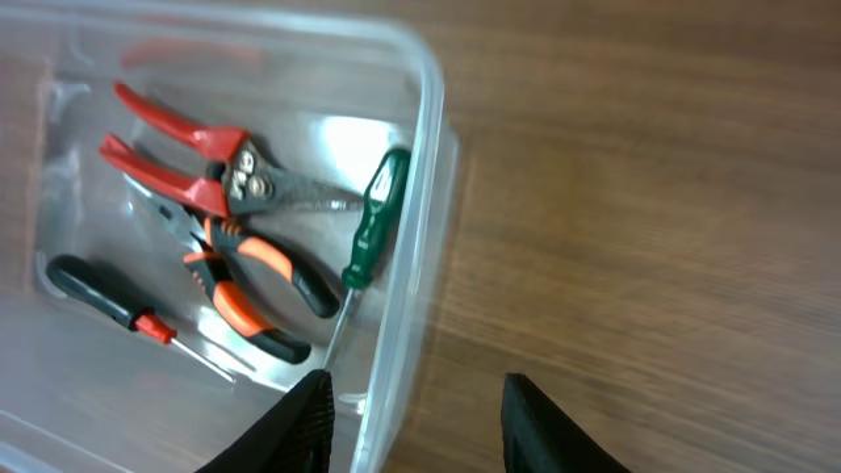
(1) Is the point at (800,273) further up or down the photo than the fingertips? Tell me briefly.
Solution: The point at (800,273) is further up in the photo.
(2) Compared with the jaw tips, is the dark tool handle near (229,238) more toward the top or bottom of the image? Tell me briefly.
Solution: The dark tool handle near (229,238) is nearer the top of the image than the jaw tips.
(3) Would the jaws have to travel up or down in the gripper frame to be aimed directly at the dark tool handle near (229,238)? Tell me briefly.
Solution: It's down in the gripper's frame.
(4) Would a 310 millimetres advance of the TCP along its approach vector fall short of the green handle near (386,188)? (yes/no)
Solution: no
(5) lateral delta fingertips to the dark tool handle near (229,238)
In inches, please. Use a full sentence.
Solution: I need to move sideways to line up with the dark tool handle near (229,238), and the move is 4.0 inches to the left.
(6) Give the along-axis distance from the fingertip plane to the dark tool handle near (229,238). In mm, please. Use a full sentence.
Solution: Moving straight along its axis, the tool tip reaches the level of the dark tool handle near (229,238) after 136 millimetres.
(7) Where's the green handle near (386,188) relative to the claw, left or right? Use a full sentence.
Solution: To grasp the green handle near (386,188), the jaws have to slide left.
